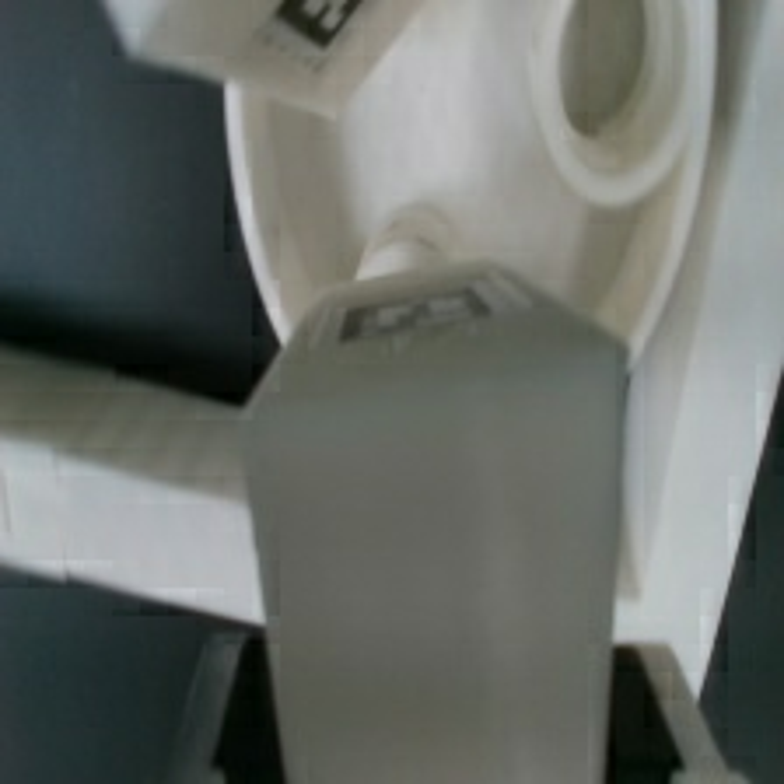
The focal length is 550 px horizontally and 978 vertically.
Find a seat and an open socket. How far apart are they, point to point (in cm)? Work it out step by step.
Seat: at (421, 159), depth ≈ 14.1 cm
Open socket: at (617, 89), depth ≈ 13.4 cm
Difference in the image plane ≈ 4.8 cm
Depth difference = 14.1 − 13.4 = 0.7 cm
Straight-line distance = √(difference in the image plane² + depth difference²) = √(4.8² + 0.7²) = 4.9 cm
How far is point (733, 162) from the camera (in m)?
0.113
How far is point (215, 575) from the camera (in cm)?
14.8
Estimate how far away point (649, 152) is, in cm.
12.4
